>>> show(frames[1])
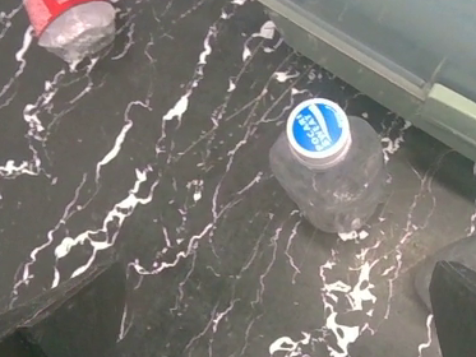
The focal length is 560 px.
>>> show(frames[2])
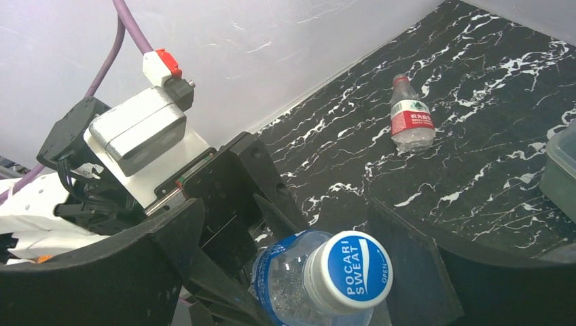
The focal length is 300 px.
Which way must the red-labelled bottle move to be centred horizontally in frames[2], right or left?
left
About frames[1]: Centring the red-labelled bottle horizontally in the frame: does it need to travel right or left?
right
